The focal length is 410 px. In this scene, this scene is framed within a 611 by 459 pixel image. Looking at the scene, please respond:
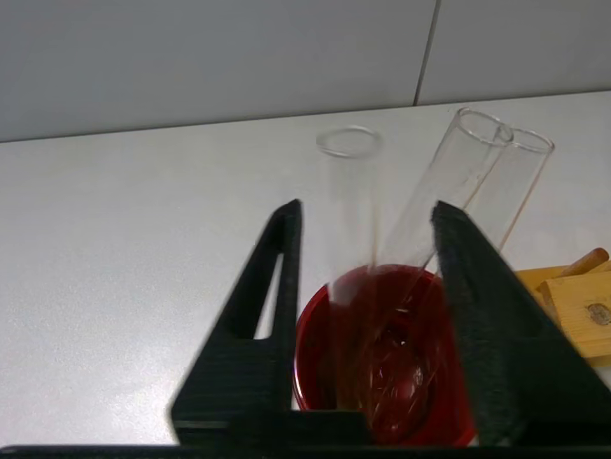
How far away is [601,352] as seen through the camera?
163 mm

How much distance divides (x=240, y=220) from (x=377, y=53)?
15.9cm

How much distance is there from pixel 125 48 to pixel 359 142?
7.09 inches

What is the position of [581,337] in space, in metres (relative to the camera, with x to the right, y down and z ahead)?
(0.117, 0.046, 0.166)

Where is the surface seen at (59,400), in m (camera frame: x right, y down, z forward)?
(-0.149, 0.103, 0.259)

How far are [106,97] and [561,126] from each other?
0.363m

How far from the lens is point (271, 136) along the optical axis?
34.3 centimetres

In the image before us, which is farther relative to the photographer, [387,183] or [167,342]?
[387,183]

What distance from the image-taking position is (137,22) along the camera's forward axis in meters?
0.266

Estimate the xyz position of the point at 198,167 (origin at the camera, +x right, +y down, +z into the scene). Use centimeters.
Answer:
(-8.5, -4.9, 33.4)

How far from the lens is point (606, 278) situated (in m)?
0.175

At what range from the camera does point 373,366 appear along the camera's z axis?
0.760 ft

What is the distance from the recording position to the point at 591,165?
1.002 feet

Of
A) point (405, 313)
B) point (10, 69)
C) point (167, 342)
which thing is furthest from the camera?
point (10, 69)

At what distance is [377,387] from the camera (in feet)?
0.746

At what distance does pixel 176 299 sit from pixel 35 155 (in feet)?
0.616

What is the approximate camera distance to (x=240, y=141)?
34.3cm

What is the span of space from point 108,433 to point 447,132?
316mm

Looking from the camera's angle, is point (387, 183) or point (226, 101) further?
point (226, 101)

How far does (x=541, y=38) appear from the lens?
0.289m

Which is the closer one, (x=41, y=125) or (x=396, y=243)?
(x=396, y=243)

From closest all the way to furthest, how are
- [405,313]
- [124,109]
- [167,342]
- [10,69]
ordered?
[405,313]
[167,342]
[10,69]
[124,109]

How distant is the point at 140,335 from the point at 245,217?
0.107m
